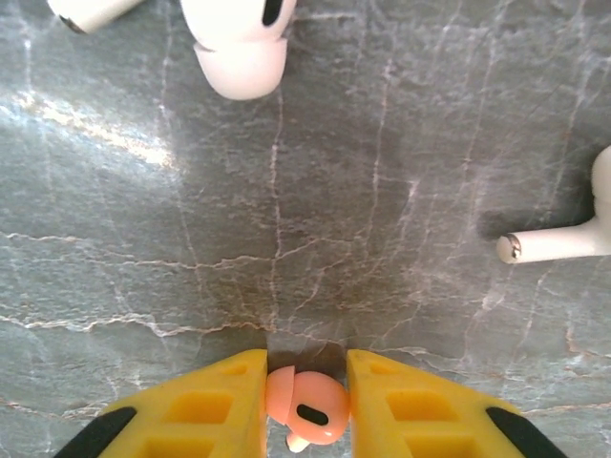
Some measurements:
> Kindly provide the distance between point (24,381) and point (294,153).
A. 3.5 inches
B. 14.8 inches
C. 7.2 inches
A.
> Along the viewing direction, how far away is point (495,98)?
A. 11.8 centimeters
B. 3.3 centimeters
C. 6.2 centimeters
C.
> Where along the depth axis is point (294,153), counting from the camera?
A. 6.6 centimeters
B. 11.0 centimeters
A.
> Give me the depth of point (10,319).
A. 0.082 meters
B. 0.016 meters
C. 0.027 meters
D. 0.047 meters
A.
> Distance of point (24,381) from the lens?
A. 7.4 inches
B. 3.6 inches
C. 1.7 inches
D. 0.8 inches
B.
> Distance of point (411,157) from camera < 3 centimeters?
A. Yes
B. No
B.
